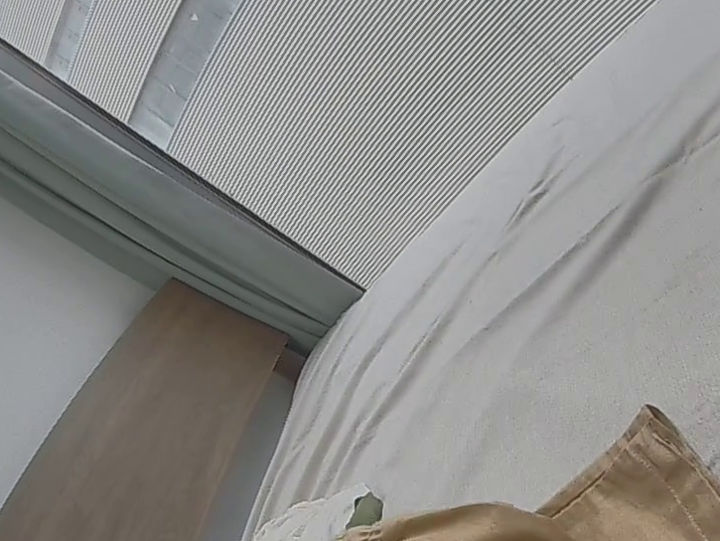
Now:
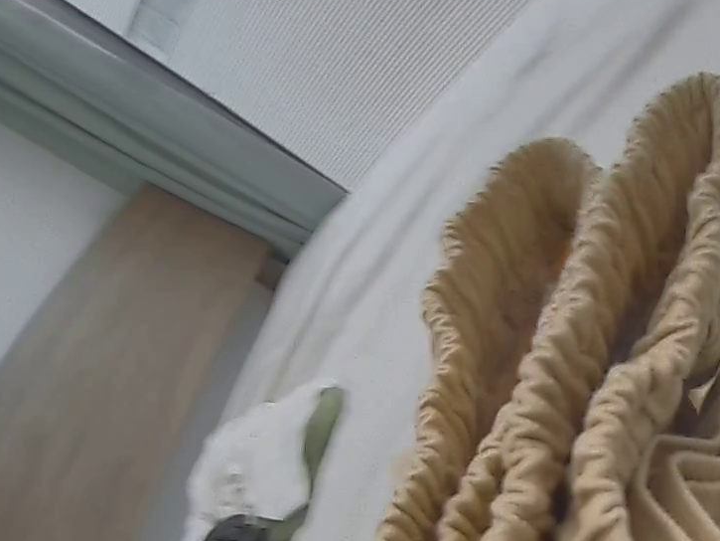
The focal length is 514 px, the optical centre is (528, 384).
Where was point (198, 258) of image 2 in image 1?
[221, 350]
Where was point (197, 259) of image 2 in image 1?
[220, 351]
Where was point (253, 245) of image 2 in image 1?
[273, 338]
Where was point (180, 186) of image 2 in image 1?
[203, 282]
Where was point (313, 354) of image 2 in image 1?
[343, 458]
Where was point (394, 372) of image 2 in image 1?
[420, 490]
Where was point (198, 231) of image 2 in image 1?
[220, 324]
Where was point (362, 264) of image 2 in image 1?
[385, 377]
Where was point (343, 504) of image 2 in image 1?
out of view
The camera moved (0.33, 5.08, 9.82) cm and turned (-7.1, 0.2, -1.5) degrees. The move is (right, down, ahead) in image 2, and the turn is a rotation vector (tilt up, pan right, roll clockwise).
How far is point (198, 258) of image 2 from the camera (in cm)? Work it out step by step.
In image 1: (221, 350)
Lens distortion: too large to triangulate
Depth ≈ 114.2 cm
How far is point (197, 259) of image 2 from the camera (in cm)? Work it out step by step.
In image 1: (220, 351)
Lens distortion: too large to triangulate
Depth ≈ 113.9 cm
